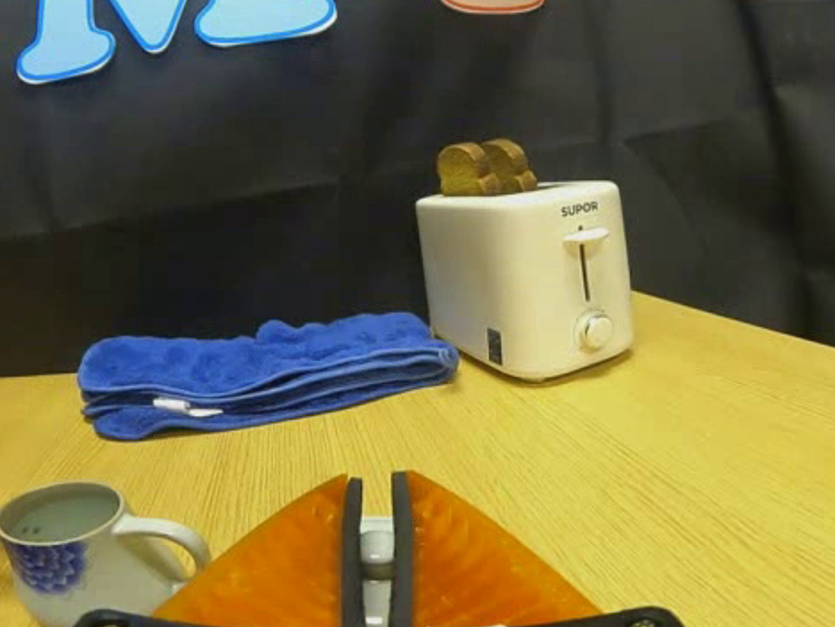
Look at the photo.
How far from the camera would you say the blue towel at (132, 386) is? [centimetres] 43 cm
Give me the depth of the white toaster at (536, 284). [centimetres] 41 cm
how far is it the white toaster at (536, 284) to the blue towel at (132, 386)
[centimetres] 33 cm
